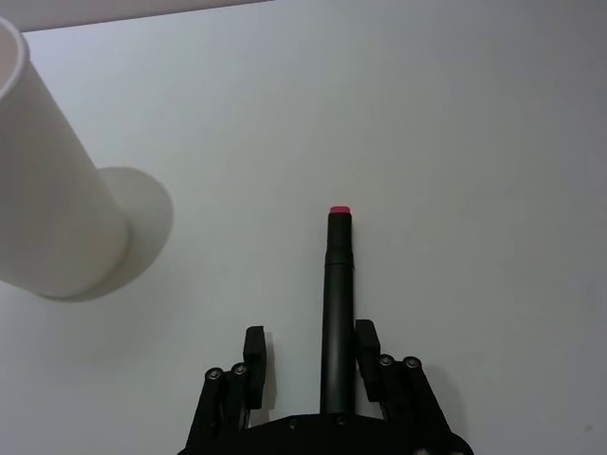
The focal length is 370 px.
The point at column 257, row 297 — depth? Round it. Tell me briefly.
I'd say 20 centimeters.
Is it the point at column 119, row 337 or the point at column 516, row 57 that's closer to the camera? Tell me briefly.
Pretty sure it's the point at column 119, row 337.
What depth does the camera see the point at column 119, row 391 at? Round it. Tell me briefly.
The point at column 119, row 391 sits about 18 centimeters away.
